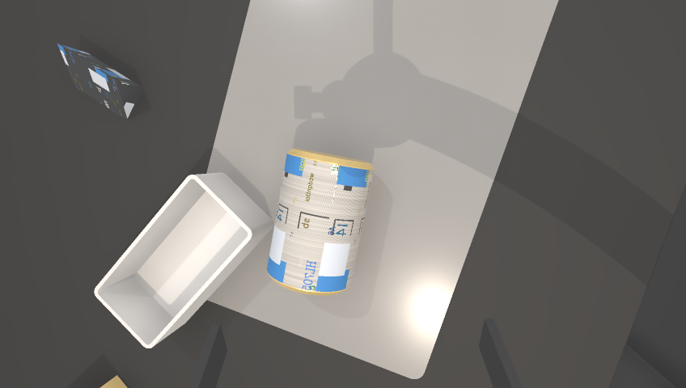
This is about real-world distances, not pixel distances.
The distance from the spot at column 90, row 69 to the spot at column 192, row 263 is 20.8 cm.
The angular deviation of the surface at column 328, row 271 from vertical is 55 deg.
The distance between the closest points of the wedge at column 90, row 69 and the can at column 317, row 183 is 17.6 cm.
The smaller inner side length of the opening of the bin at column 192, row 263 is 7.0 cm.
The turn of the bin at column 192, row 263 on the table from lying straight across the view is 47 deg.
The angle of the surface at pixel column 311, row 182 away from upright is 84 deg.
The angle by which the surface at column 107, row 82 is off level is 45 deg.
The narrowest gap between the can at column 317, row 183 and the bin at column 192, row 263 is 1.5 cm.
